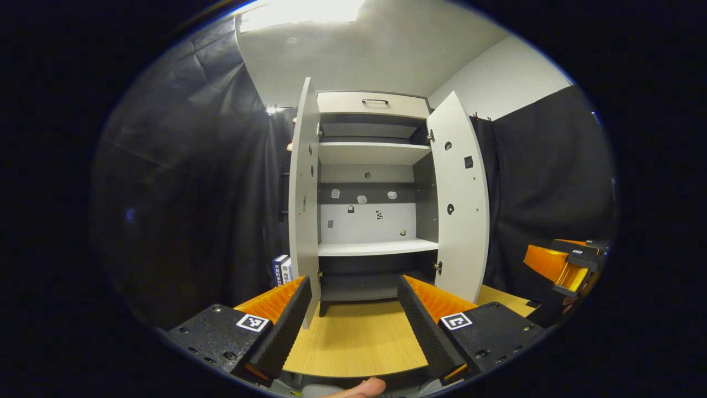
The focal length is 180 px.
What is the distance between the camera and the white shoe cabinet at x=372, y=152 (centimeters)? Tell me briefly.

Maybe 66.4 centimetres.

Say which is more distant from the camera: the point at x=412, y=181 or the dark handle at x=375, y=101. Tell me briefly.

The point at x=412, y=181 is the more distant one.

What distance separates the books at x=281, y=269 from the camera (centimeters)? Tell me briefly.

The camera is 60.3 centimetres from the books at x=281, y=269.

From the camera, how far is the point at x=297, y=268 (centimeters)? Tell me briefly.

It's 31.3 centimetres away.

